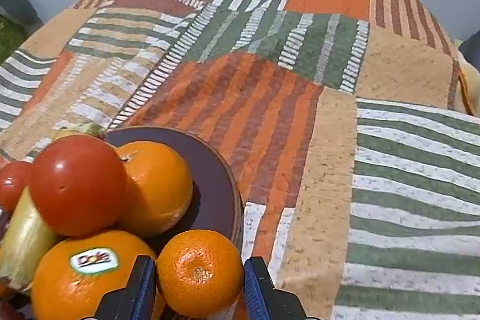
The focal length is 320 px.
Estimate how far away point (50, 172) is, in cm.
13.3
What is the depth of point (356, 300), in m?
0.147
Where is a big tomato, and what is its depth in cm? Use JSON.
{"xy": [78, 185], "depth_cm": 13.3}
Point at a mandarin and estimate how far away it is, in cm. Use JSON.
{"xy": [200, 273], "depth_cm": 10.9}
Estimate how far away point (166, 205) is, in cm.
17.8
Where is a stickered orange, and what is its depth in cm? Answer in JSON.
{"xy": [87, 281], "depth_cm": 12.1}
